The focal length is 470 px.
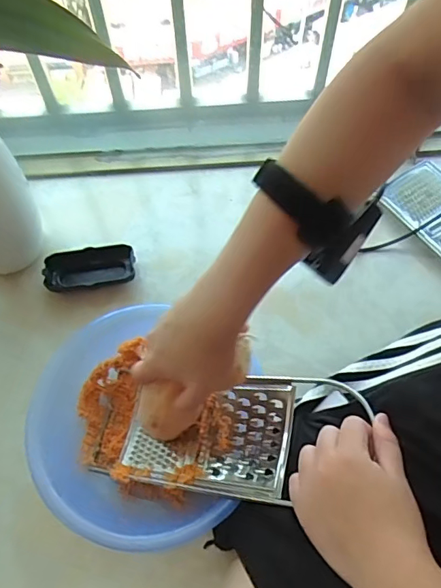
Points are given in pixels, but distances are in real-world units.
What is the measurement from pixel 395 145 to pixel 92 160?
49.9 cm

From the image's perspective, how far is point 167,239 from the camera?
638mm

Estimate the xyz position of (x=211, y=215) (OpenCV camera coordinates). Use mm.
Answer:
(-12, -108, 646)

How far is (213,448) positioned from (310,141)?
28.6 centimetres

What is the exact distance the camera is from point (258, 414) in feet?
1.42

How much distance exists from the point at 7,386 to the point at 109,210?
268 mm

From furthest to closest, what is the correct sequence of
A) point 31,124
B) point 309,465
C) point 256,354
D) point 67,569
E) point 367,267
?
point 31,124 → point 367,267 → point 256,354 → point 67,569 → point 309,465

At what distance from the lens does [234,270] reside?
0.33 m

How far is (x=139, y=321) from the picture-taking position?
50.6 centimetres

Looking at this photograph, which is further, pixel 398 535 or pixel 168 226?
pixel 168 226

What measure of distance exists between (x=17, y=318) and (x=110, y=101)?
1.175 feet

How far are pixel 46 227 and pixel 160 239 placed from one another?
0.539 feet

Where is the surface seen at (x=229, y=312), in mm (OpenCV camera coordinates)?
(6, 14, 342)

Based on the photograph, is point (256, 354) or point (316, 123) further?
point (256, 354)

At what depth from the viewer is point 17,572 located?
44.7 centimetres

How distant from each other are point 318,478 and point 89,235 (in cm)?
45.2

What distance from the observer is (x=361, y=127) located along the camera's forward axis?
0.962 ft

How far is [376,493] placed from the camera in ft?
1.04

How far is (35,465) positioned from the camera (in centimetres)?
42.7

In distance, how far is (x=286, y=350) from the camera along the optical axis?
55.3 centimetres

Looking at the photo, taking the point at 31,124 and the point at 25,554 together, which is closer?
the point at 25,554

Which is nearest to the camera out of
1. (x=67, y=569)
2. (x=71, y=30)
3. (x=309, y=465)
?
(x=71, y=30)

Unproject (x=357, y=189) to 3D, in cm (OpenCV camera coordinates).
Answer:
(9.2, -7.0, 31.5)
